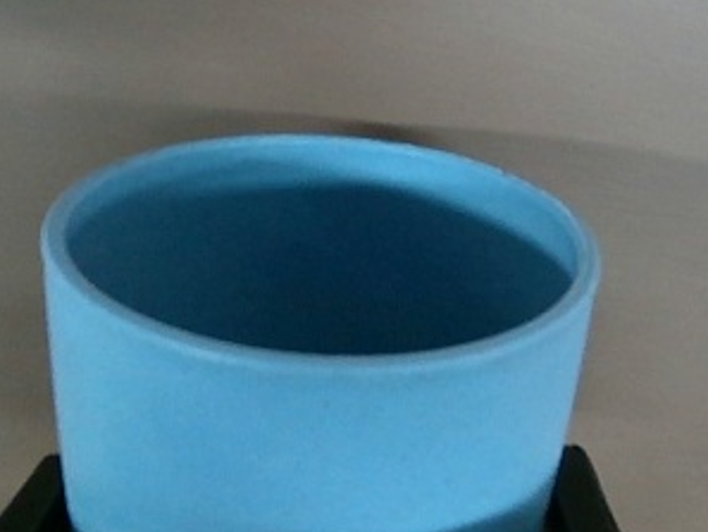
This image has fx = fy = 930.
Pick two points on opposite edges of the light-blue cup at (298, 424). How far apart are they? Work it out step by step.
Physical size: about 6.5 cm
Edge pixels: (58, 424), (566, 424)
Apparent size = 566 - 58 = 508 px
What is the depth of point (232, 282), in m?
0.16
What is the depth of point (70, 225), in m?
0.12
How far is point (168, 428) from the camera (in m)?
0.10
